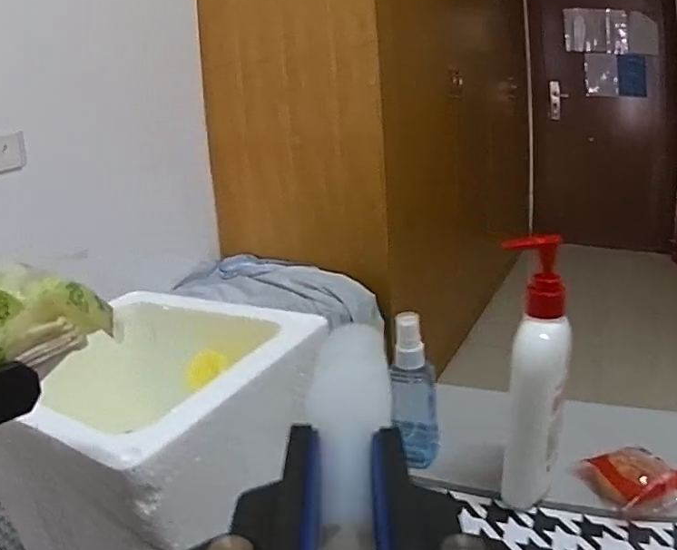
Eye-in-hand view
- viewer distance to pixel (304, 234): 1.63m
- pixel (56, 461) camera depth: 0.23m
- camera depth of pixel (635, 11): 2.96m
- measured depth of pixel (521, 148): 3.34m
- shallower of pixel (301, 195) and pixel (592, 237): Pixel (301, 195)
- pixel (301, 195) → pixel (635, 11) length: 2.87m
- depth of pixel (53, 149): 1.19m
- distance between pixel (592, 237) and pixel (53, 149): 3.40m
